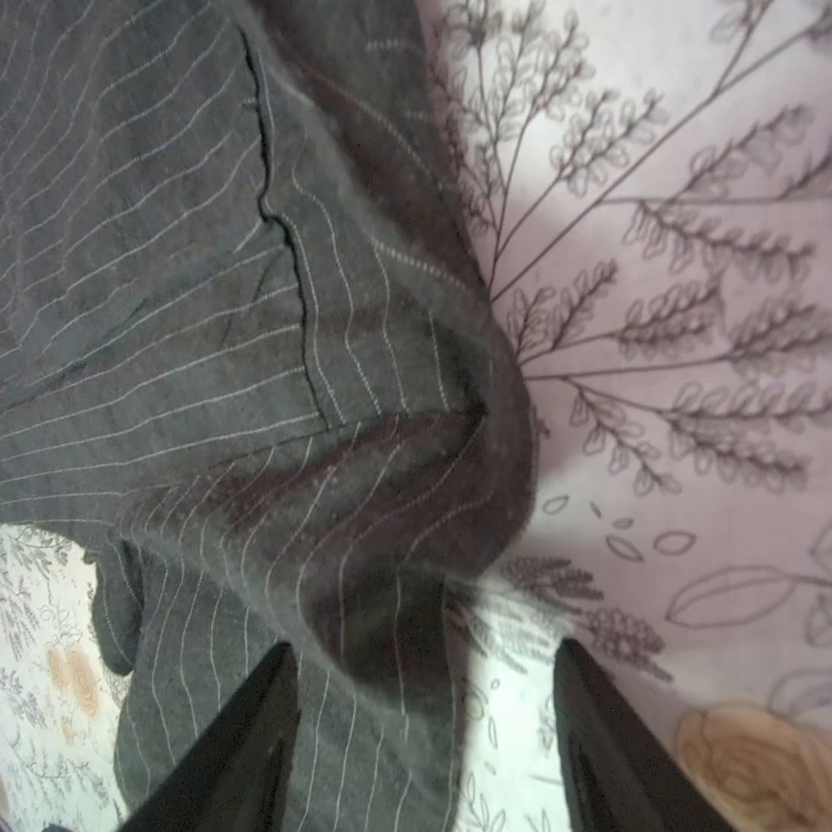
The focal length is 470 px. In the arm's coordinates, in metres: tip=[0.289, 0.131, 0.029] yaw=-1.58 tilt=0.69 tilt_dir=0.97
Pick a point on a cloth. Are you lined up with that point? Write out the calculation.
Cloth: pixel (186, 353)
Where the gripper would land, going straight down: (467, 625)
Offset right in the image ≈ -0.096 m
Offset up in the image ≈ 0.060 m
Image right, in the arm's axes = (cos(yaw), sin(yaw)) = (cos(-1.58), sin(-1.58)) = (-0.009, -1.000)
Image up, in the arm's axes = (-sin(yaw), cos(yaw)) = (1.000, -0.009)
Move = offset right · image right + offset up · image up = -0.096 · (-0.009, -1.000) + 0.060 · (1.000, -0.009) = (0.061, 0.095) m
New position = tip + move = (0.289, 0.131) + (0.061, 0.095) = (0.350, 0.226) m
Distance to move = √(0.061² + 0.095²) = 0.113 m
Lined up (within 0.02 m)? 0.113 ≥ 0.02, so no
